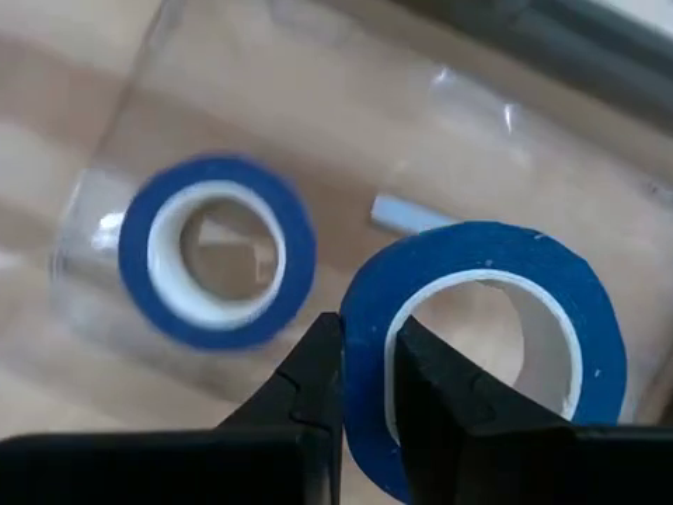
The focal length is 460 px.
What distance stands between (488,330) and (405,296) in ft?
0.305

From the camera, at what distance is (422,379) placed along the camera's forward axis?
0.246 ft

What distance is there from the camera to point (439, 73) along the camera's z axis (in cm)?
16.8

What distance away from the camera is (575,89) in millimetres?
170

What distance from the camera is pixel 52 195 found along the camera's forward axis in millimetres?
164

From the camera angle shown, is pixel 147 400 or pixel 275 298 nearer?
pixel 275 298

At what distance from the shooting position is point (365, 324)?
9.8cm

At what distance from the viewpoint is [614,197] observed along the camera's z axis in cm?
17.5

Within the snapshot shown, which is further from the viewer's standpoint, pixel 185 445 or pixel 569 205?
pixel 569 205

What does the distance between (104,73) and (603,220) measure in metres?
0.195

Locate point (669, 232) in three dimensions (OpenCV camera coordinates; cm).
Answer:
(13.0, -0.8, 17.8)

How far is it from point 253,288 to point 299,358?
0.095 meters

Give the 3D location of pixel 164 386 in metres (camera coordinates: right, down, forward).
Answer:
(-0.067, 0.052, 0.173)

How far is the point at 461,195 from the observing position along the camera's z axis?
0.172 meters

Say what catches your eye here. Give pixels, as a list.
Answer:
- dark blue ring-shaped tape roll (485, 337)

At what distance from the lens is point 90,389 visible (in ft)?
0.562

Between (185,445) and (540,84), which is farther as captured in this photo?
(540,84)
